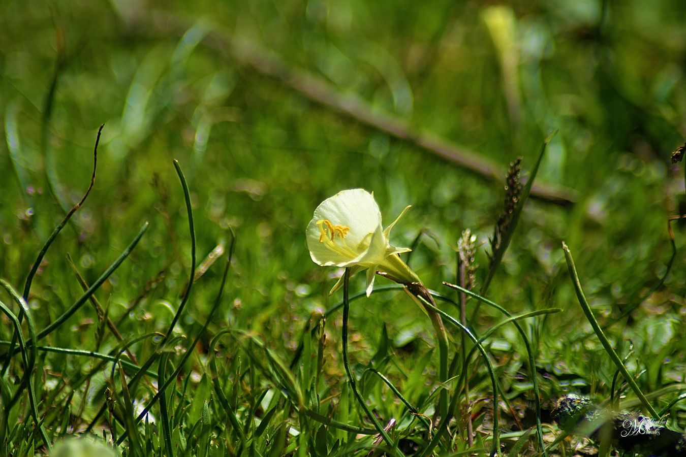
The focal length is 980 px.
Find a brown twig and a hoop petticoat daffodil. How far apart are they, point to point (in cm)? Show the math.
Brown twig: at (99, 308), depth ≈ 26.5 cm
Hoop petticoat daffodil: at (355, 238), depth ≈ 23.9 cm
Difference across the image ≈ 7.1 cm
Depth difference = 26.5 - 23.9 = 2.6 cm
Distance = sqrt(difference across the image^2 + depth difference^2) = sqrt(7.1^2 + 2.6^2) = 7.6 cm
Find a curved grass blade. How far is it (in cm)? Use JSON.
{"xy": [193, 344], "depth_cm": 23.5}
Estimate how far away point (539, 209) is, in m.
0.374
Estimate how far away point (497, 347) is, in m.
0.289
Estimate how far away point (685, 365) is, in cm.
27.6
